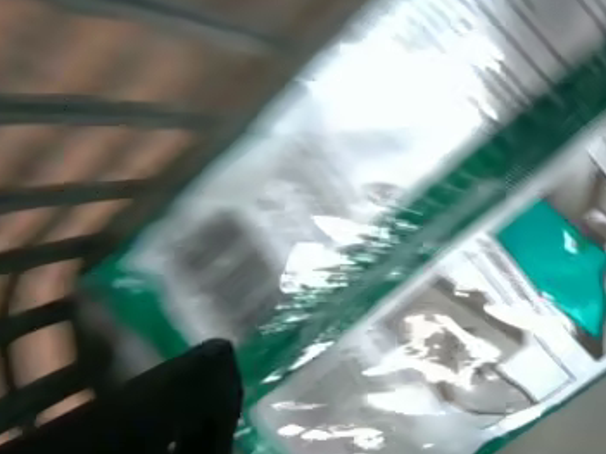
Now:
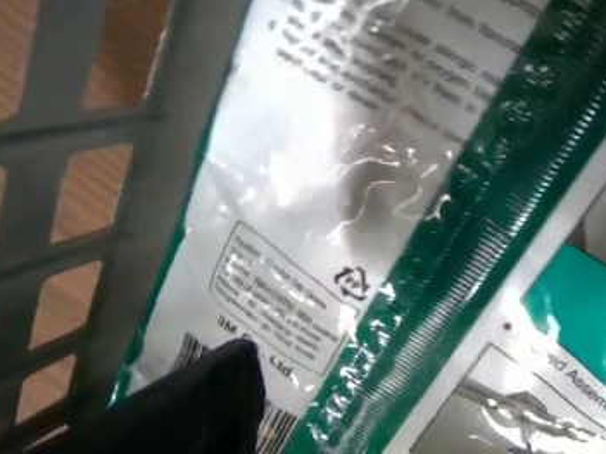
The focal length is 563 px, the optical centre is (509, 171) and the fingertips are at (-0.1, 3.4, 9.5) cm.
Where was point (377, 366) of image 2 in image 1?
[381, 256]
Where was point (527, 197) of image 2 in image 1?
[523, 166]
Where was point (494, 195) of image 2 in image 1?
[504, 161]
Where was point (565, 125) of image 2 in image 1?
[558, 129]
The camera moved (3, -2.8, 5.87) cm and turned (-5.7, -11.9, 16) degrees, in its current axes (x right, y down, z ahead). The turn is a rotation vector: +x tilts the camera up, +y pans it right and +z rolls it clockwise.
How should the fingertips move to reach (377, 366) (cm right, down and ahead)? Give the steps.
In image 1: (381, 256)
Lens distortion: small
Corrected for the turn = (381, 256) rotated by (5.7, 11.9, -16) degrees = (519, 214)
Parallax in y = 214 - 366 = -152 px
Pixels from centre = 214 - 171 = 43 px
Depth = (focal length * move down - pixels from centre * move ahead) / parallax = (563 * (-2.8) - 43 * 5.87) / (-152) = (-1576.4 - 252.41) / (-152) = -1828.81 / (-152) = 12.0 cm
Right of the camera = (x - centre x) * depth / focal length = (377 - 509) * 12.0 / 563 = -2.8 cm
Down from the camera = (y - centre y) * depth / focal length = (366 - 171) * 12.0 / 563 = 4.2 cm
Offset = (right, down, depth) - fingertips = (-2.8, 4.2, 12.0) - (-0.1, 3.4, 9.5) = (-2.7, 0.8, 2.5) cm
Would the fingertips close on that exact spot? no
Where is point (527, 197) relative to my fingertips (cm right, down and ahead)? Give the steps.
In image 1: (523, 166)
Lens distortion: small
Corrected for the turn = (523, 166) rotated by (5.7, 11.9, -16) degrees = (631, 89)
Parallax in y = 89 - 197 = -108 px
Pixels from centre = 89 - 171 = -82 px
Depth = (focal length * move down - pixels from centre * move ahead) / parallax = (563 * (-2.8) - (-82) * 5.87) / (-108) = (-1576.4 - (-481.34)) / (-108) = -1095.06 / (-108) = 10.1 cm
Right of the camera = (x - centre x) * depth / focal length = (527 - 509) * 10.1 / 563 = 0.3 cm
Down from the camera = (y - centre y) * depth / focal length = (197 - 171) * 10.1 / 563 = 0.5 cm
Offset = (right, down, depth) - fingertips = (0.3, 0.5, 10.1) - (-0.1, 3.4, 9.5) = (0.4, -2.9, 0.6) cm
Would the fingertips close on that exact spot? no
